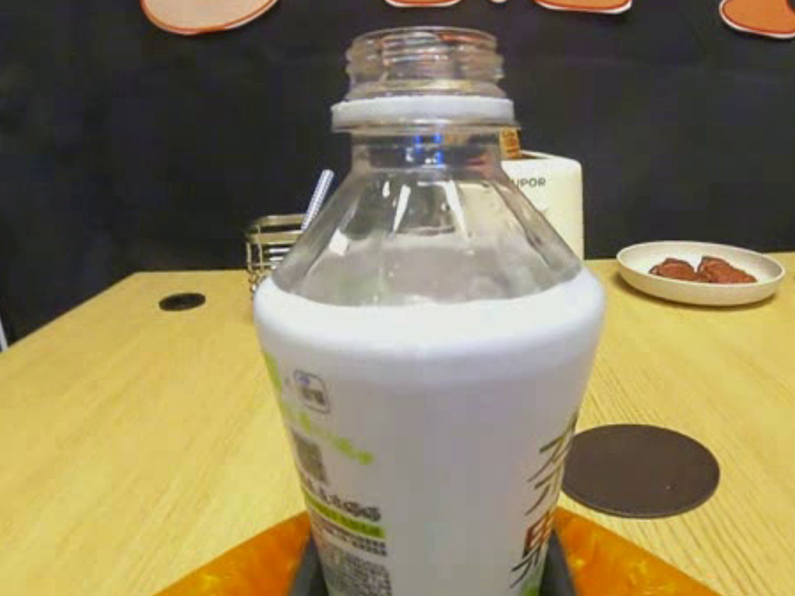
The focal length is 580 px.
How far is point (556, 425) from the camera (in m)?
0.091
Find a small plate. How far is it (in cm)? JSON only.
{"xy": [702, 294], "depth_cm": 52.1}
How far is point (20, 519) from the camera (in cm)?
21.5
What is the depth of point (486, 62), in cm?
9.5
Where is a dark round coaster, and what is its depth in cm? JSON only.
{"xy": [640, 467], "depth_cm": 28.7}
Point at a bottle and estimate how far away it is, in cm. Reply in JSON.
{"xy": [427, 308], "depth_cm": 8.1}
